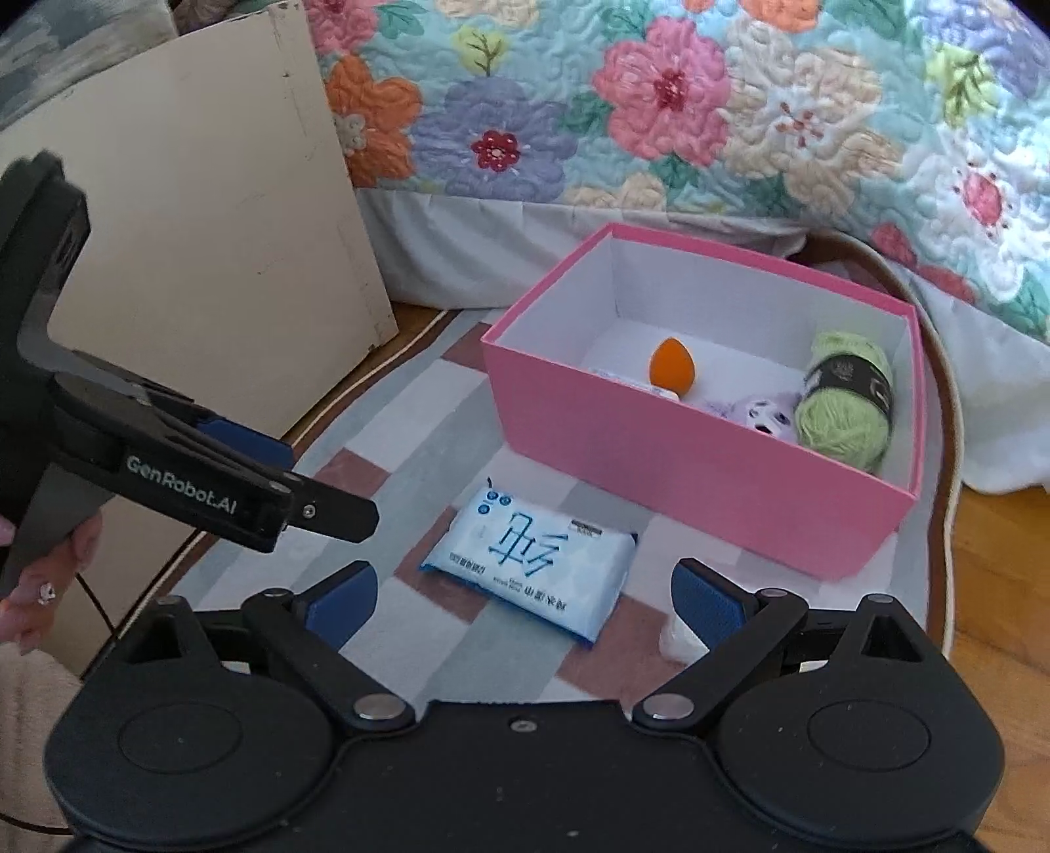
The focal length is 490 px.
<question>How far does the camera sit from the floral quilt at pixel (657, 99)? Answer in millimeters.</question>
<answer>356 millimeters.</answer>
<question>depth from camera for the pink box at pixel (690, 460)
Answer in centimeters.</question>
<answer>27.5 centimeters.</answer>
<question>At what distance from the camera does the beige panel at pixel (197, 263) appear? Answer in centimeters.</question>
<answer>30.0 centimeters.</answer>
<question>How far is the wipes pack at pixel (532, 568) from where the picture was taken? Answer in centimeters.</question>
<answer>30.0 centimeters.</answer>
